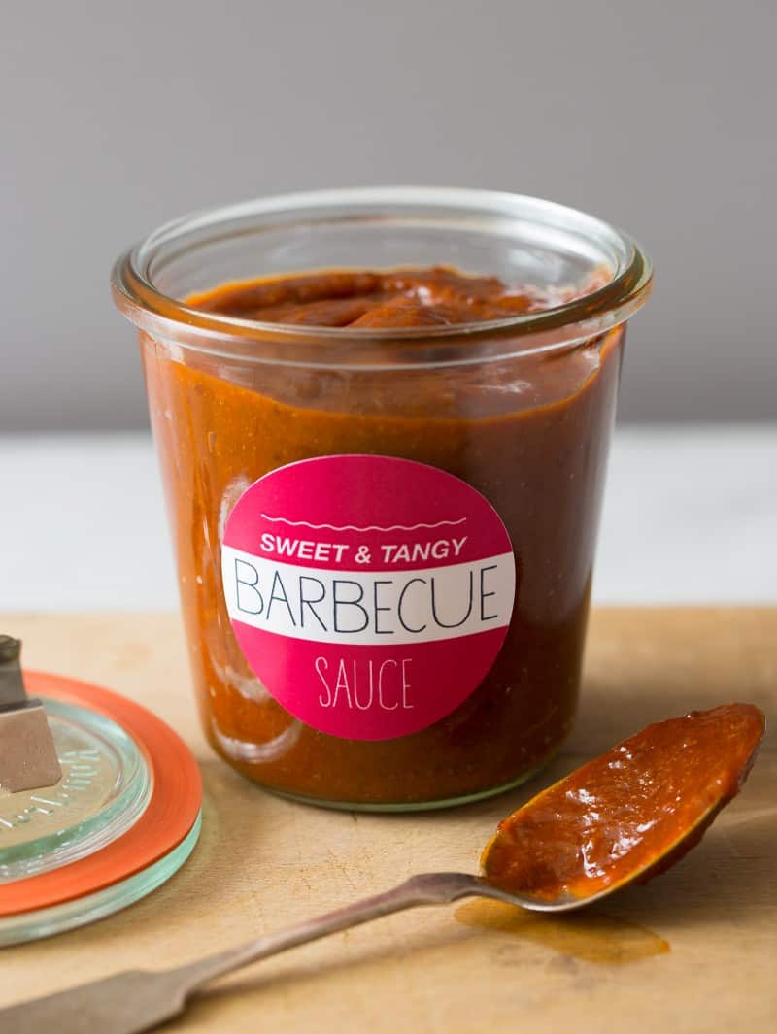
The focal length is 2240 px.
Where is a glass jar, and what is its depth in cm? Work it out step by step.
Position in the image: (387, 488)
Opposite edges: (387, 188), (387, 809)
Size in the image = 809 - 188 = 621 px
Real size ≈ 10.7 cm
Depth = focal length × real size / size in the image = 2240 × 10.7 / 621 = 38.6 cm
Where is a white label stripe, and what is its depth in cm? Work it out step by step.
Position in the image: (368, 599)
Opposite edges: (225, 597), (511, 603)
Size in the image = √((511 - 225)² + (603 - 597)²) = 286 px
Real size ≈ 4.9 cm
Depth = focal length × real size / size in the image = 2240 × 4.9 / 286 = 38.4 cm
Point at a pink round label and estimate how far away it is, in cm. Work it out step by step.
Position in the image: (366, 590)
Opposite edges: (230, 514), (492, 663)
Size in the image = √((492 - 230)² + (663 - 514)²) = 301 px
Real size ≈ 5.1 cm
Depth = focal length × real size / size in the image = 2240 × 5.1 / 301 = 38.0 cm
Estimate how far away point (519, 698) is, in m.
0.398
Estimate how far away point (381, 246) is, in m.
0.450
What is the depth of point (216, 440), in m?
0.381
